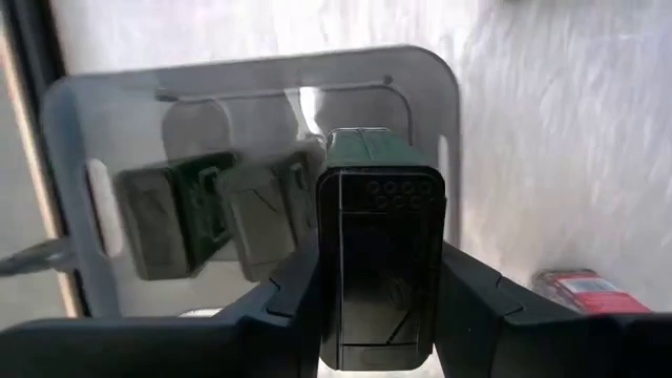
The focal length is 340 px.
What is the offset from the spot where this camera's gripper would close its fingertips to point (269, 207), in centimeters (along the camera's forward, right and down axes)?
(5.2, -4.3, -1.2)

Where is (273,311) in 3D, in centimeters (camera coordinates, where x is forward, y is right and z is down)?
(6.0, -1.2, 2.1)

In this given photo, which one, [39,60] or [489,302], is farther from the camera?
[39,60]

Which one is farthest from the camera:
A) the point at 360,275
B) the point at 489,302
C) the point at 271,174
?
the point at 271,174

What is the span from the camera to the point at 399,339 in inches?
3.49

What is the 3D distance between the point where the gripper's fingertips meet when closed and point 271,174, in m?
0.070

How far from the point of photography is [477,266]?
3.13 inches

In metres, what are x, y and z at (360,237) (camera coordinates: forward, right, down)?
(0.081, 0.005, 0.011)

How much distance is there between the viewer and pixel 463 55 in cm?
21.8

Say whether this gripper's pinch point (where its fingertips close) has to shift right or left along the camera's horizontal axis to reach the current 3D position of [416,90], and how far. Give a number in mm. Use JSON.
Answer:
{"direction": "right", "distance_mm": 41}

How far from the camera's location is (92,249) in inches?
7.57

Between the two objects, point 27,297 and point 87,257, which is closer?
point 87,257

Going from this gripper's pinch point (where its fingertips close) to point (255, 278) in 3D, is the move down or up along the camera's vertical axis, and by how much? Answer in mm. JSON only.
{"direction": "down", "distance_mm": 24}

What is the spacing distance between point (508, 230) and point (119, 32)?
30.5 centimetres

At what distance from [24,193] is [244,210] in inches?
8.47

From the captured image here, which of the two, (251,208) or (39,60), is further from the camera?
(39,60)

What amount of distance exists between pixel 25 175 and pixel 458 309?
0.317 meters

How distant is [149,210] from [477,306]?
0.509 ft

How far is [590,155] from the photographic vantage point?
228mm

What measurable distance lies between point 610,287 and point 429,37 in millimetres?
200

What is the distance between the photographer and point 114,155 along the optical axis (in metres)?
0.247

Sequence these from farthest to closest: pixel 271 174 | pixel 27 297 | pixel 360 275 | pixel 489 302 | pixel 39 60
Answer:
1. pixel 27 297
2. pixel 39 60
3. pixel 271 174
4. pixel 360 275
5. pixel 489 302

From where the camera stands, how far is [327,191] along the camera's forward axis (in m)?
0.078

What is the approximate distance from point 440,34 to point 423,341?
7.66 inches

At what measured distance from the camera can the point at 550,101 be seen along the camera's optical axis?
22.1 cm

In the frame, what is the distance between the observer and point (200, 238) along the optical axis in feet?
0.592

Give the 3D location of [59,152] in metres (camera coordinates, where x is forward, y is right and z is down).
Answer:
(0.173, -0.144, -0.020)
